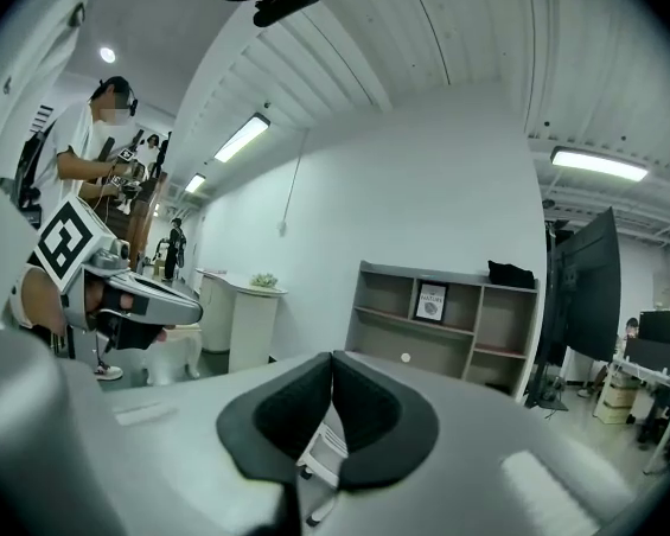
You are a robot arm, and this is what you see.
- depth reading for the spot at pixel (285, 150): 6.8 feet
- the spot at pixel (452, 160) depth (from camera): 2.9 feet
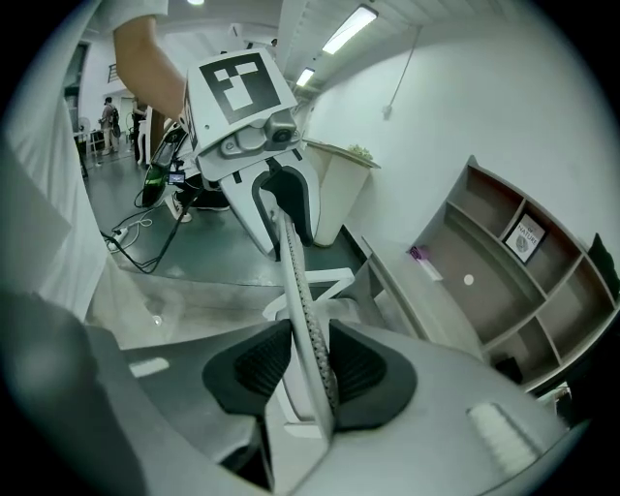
- depth reading for the backrest at (295, 280): 0.4 feet
- the spot at pixel (244, 171) depth (from camera): 0.4 feet
